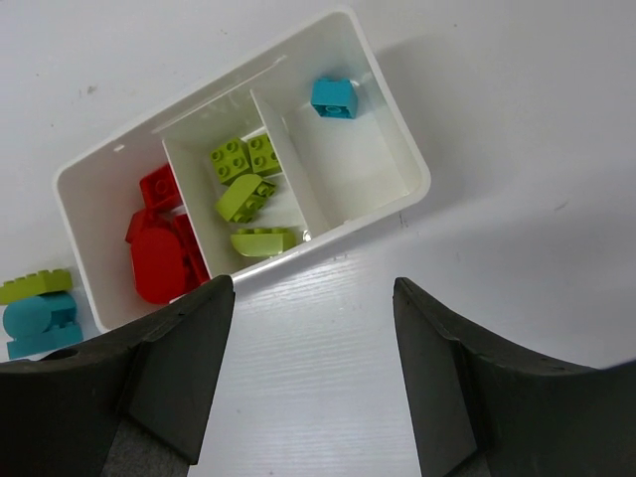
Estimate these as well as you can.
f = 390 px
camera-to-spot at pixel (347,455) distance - 33.7 cm
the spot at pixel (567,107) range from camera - 30.1 cm
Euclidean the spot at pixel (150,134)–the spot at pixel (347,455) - 31.5 cm
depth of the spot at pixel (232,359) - 36.6 cm
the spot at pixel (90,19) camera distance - 41.7 cm
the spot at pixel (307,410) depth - 34.7 cm
